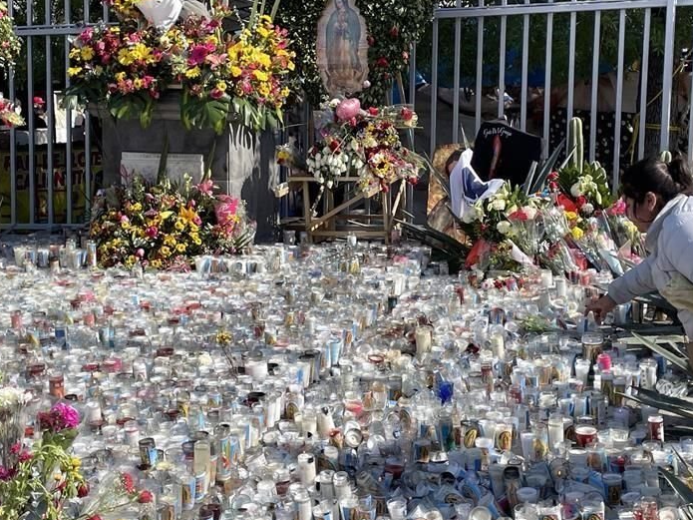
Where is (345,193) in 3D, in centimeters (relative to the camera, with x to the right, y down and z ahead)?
(-1, -59, 932)

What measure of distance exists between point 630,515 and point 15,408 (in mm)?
1845

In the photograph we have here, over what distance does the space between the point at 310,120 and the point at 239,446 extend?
6.66 metres

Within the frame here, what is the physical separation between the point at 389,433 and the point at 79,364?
1708 millimetres

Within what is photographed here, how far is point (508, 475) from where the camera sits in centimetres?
364

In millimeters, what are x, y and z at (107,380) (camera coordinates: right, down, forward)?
(-1065, 537, 4728)

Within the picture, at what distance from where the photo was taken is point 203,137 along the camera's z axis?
8299 mm

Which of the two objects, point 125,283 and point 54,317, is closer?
point 54,317

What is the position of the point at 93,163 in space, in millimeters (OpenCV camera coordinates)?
(-2613, -998, 10973)

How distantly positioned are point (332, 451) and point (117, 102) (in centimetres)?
491

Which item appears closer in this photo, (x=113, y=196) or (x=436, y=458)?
(x=436, y=458)

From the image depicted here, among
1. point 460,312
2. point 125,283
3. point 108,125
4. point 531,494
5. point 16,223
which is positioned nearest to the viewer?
point 531,494

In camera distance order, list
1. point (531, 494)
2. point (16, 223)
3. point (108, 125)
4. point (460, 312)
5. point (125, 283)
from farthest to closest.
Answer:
point (16, 223) > point (108, 125) > point (125, 283) > point (460, 312) > point (531, 494)

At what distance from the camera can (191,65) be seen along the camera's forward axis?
799 centimetres

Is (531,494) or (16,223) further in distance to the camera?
(16,223)

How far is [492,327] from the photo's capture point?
561cm

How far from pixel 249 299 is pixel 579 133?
2.91 meters

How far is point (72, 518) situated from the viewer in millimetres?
2739

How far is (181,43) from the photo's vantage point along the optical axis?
799cm

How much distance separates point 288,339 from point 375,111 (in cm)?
367

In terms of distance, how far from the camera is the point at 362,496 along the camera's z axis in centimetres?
357

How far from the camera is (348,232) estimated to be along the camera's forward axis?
892 cm

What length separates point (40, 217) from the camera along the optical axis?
10.7 meters
